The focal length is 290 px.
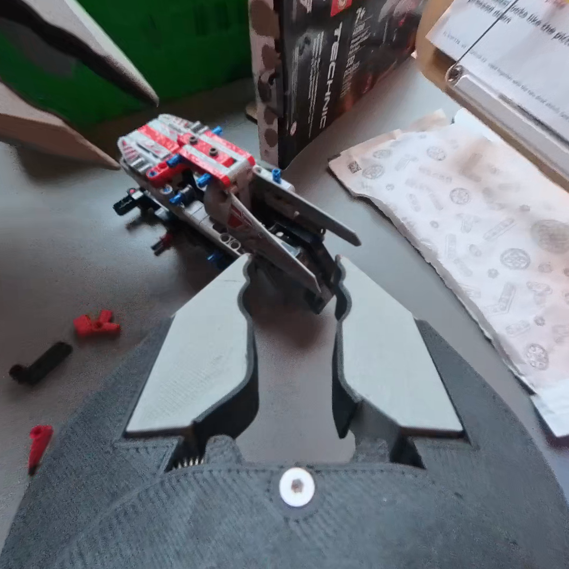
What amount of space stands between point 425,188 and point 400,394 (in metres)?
0.244

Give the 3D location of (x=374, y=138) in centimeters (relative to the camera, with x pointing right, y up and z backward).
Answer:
(9.2, 14.9, -29.6)

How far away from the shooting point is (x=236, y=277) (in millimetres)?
116

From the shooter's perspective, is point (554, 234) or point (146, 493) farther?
point (554, 234)

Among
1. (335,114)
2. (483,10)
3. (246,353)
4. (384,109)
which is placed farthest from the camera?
(384,109)

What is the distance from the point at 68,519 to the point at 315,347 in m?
0.169

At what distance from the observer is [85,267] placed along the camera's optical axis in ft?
0.755

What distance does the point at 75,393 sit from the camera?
191 millimetres

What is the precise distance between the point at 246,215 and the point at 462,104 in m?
0.233

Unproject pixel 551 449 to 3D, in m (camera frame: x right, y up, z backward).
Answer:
(0.175, -0.108, -0.184)

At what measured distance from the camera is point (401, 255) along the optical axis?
246 mm

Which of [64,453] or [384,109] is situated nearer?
[64,453]

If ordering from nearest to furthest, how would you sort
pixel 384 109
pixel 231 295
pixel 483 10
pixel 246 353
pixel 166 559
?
pixel 166 559
pixel 246 353
pixel 231 295
pixel 483 10
pixel 384 109

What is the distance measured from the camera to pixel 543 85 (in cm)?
20.6

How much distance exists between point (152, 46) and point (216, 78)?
0.074 m

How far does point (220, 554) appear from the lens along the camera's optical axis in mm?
43

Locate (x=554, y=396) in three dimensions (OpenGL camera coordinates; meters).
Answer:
(0.181, -0.075, -0.188)

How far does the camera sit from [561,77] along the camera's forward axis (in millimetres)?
200

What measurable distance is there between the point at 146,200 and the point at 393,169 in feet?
0.720

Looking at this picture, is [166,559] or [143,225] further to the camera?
[143,225]

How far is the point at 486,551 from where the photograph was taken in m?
0.042

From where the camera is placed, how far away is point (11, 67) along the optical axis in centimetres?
22.9

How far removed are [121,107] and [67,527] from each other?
0.353m
